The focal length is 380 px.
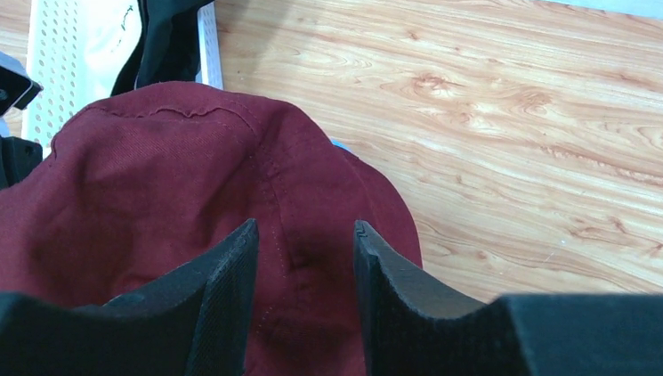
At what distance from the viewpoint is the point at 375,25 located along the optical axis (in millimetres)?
491

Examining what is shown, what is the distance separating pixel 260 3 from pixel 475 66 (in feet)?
0.981

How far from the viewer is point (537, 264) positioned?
39.0cm

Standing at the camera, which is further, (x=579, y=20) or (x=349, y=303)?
(x=579, y=20)

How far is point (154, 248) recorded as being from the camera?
15.4 cm

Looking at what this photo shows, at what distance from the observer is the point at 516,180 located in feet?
1.364

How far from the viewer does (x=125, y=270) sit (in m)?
0.155

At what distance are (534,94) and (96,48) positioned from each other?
570 mm

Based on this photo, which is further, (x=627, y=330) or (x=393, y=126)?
(x=393, y=126)

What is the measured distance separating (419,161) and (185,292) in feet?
1.247

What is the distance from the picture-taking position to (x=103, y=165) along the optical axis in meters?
0.142

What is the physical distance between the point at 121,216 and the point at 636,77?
0.533m

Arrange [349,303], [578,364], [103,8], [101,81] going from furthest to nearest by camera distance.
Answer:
[103,8], [101,81], [349,303], [578,364]

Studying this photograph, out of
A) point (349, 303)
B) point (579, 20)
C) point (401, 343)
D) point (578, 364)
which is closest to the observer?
point (578, 364)

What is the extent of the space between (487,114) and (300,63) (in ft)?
0.772

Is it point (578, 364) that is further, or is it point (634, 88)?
point (634, 88)

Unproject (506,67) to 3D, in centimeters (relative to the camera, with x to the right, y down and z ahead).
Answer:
(20.8, -14.4, 45.6)

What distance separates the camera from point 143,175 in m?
0.143

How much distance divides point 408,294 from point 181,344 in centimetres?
4.5

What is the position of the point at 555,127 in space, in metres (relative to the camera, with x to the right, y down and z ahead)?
(0.250, -0.067, 0.429)

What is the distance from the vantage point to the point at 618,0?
0.448 metres

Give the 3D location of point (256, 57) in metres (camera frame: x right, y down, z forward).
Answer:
(-0.098, -0.171, 0.495)

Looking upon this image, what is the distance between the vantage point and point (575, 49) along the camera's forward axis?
453 millimetres
